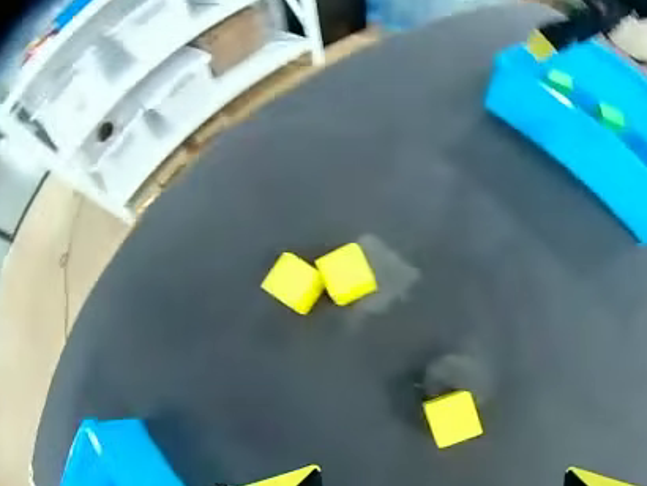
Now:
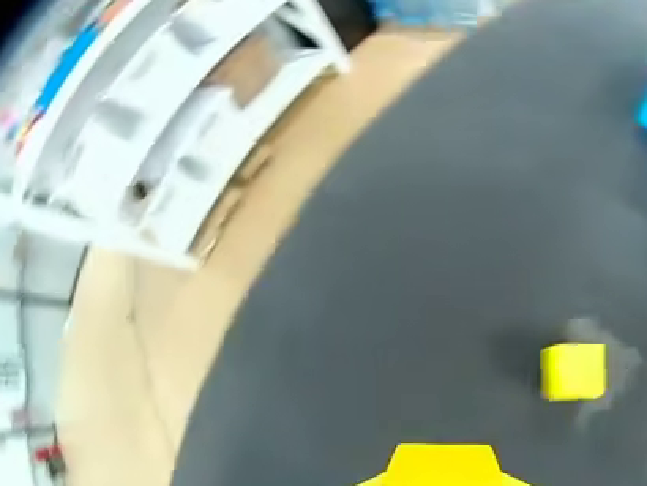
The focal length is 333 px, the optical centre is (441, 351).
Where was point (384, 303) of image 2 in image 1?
[233, 217]
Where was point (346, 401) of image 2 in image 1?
[188, 287]
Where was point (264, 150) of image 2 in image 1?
[221, 120]
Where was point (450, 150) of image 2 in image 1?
[318, 117]
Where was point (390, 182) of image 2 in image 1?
[269, 135]
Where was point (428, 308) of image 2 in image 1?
[260, 222]
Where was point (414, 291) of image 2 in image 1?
[255, 209]
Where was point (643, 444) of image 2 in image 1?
[417, 359]
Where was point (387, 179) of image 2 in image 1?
[268, 133]
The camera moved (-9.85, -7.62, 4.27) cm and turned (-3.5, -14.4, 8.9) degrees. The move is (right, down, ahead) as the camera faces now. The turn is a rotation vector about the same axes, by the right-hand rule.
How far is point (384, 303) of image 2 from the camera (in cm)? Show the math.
Same point in image 1: (233, 217)
Lens distortion: too large to triangulate
Depth by eye ≈ 22.5 cm
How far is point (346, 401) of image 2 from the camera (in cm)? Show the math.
Same point in image 1: (188, 287)
Lens distortion: too large to triangulate
Depth by eye ≈ 22.8 cm
